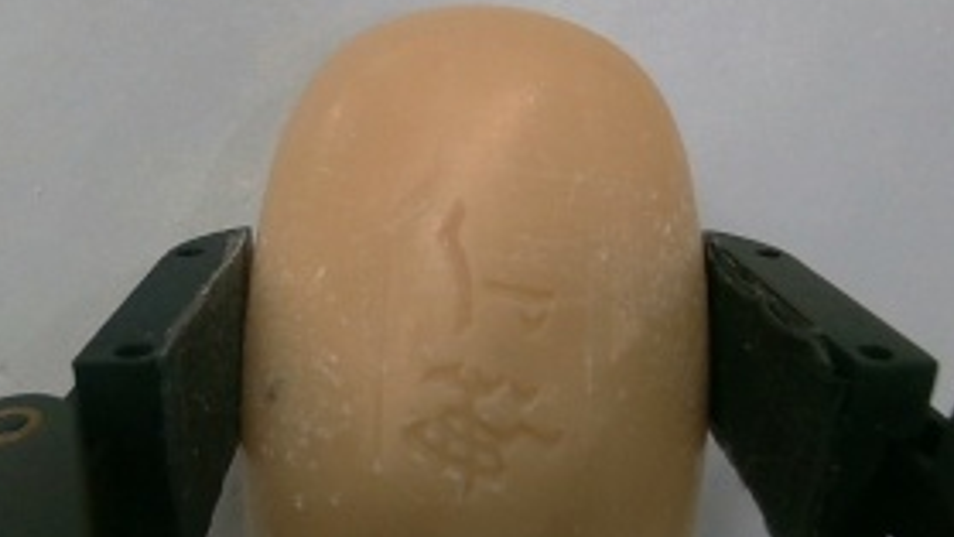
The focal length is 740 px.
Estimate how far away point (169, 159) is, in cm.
11.3
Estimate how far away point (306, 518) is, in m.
0.08
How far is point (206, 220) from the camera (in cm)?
11.2
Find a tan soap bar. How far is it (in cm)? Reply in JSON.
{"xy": [477, 364], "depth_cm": 8.1}
